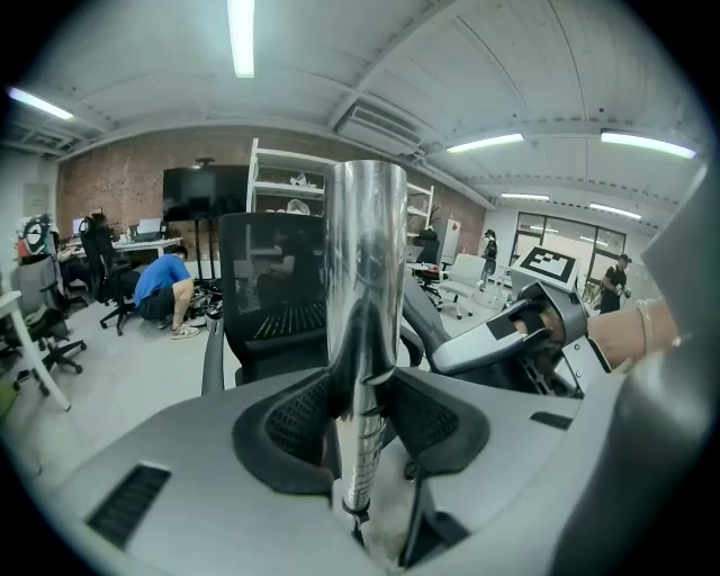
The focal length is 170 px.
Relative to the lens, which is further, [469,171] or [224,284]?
[469,171]

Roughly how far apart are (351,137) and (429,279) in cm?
299.1

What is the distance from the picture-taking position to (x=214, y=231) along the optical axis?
2107 millimetres

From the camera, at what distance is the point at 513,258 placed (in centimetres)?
521.3

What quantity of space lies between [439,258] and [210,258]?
4.657m

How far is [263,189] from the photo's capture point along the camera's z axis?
214.1 centimetres

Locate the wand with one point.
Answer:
[366, 282]

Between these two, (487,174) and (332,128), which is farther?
(487,174)

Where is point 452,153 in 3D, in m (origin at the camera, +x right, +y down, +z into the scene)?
(2.178, -3.045, 3.056)

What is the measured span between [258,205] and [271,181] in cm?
46.0

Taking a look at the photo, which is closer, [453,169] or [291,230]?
[291,230]

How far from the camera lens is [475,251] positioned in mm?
5886

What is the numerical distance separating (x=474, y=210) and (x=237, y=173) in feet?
22.523

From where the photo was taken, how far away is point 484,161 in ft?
9.728

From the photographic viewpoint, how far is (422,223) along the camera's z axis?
411.3 centimetres

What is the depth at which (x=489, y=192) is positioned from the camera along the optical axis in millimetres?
4743

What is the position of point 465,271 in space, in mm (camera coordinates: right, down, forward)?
(1747, -229, 2522)

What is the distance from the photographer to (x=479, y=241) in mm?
5895
